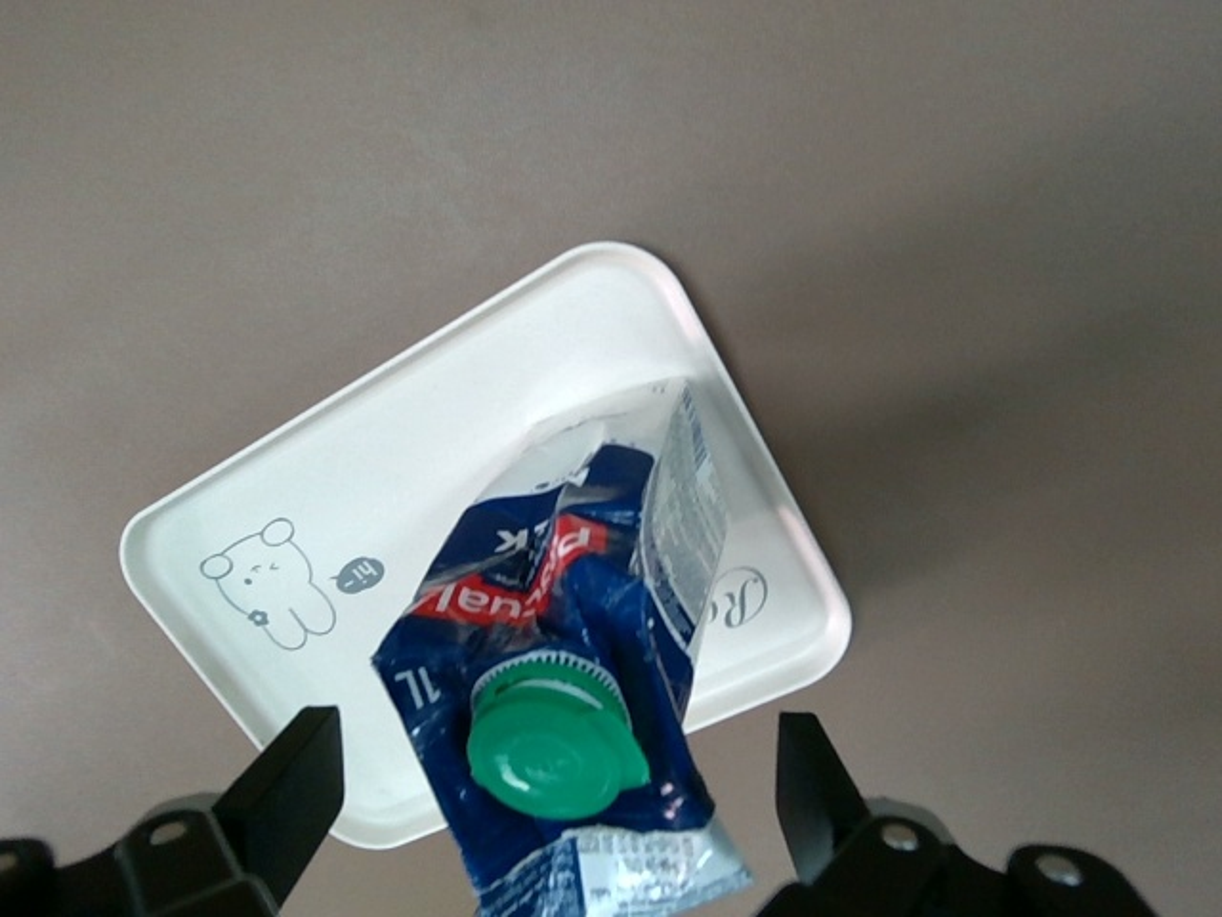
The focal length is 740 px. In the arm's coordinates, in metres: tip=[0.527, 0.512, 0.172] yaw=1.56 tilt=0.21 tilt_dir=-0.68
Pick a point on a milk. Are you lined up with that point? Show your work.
Milk: pixel (573, 650)
Spot straight below the gripper: (567, 730)
Error right in the image ≈ 0.005 m
Error up in the image ≈ 0.031 m
Image right, in the arm's axes = (cos(yaw), sin(yaw)) = (cos(1.56), sin(1.56)) = (0.011, 1.000)
Image up, in the arm's axes = (-sin(yaw), cos(yaw)) = (-1.000, 0.011)
Move = error right × image right + error up × image up = 0.005 × (0.011, 1.000) + 0.031 × (-1.000, 0.011) = (-0.031, 0.005) m
New position = tip + move = (0.527, 0.512) + (-0.031, 0.005) = (0.496, 0.517) m
Distance to move = √((-0.031)² + 0.005²) = 0.031 m
Lined up (within 0.02 m)? 0.031 ≥ 0.02, so no
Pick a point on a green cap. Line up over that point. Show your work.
Green cap: pixel (550, 751)
Spot straight below the gripper: (567, 730)
Error right in the image ≈ 0.002 m
Error up in the image ≈ 0.016 m, ignoring height (the point only appears below the landing spot because of the viewpoint)
Image right, in the arm's axes = (cos(yaw), sin(yaw)) = (cos(1.56), sin(1.56)) = (0.011, 1.000)
Image up, in the arm's axes = (-sin(yaw), cos(yaw)) = (-1.000, 0.011)
Move = error right × image right + error up × image up = 0.002 × (0.011, 1.000) + 0.016 × (-1.000, 0.011) = (-0.016, 0.002) m
New position = tip + move = (0.527, 0.512) + (-0.016, 0.002) = (0.511, 0.514) m
Distance to move = √((-0.016)² + 0.002²) = 0.016 m
Already lined up (within 0.02 m)? 0.016 < 0.02, so yes
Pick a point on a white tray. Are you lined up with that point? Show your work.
White tray: pixel (461, 478)
Spot straight below the gripper: (567, 730)
Error right in the image ≈ -0.080 m
Error up in the image ≈ 0.003 m
Image right, in the arm's axes = (cos(yaw), sin(yaw)) = (cos(1.56), sin(1.56)) = (0.011, 1.000)
Image up, in the arm's axes = (-sin(yaw), cos(yaw)) = (-1.000, 0.011)
Move = error right × image right + error up × image up = -0.080 × (0.011, 1.000) + 0.003 × (-1.000, 0.011) = (-0.004, -0.080) m
New position = tip + move = (0.527, 0.512) + (-0.004, -0.080) = (0.523, 0.432) m
Distance to move = √((-0.004)² + (-0.080)²) = 0.080 m
Lined up (within 0.02 m)? 0.080 ≥ 0.02, so no
